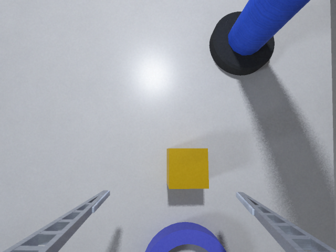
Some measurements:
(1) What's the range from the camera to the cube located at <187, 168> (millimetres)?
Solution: 213 mm.
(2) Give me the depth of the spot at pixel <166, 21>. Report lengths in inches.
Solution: 11.2 in.
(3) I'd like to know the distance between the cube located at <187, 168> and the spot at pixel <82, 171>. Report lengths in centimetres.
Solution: 13.9 cm.
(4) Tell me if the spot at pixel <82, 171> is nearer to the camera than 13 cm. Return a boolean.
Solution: False
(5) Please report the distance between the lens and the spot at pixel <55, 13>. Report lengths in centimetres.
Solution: 27.4 cm.
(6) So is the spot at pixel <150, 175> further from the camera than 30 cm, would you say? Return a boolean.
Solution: False
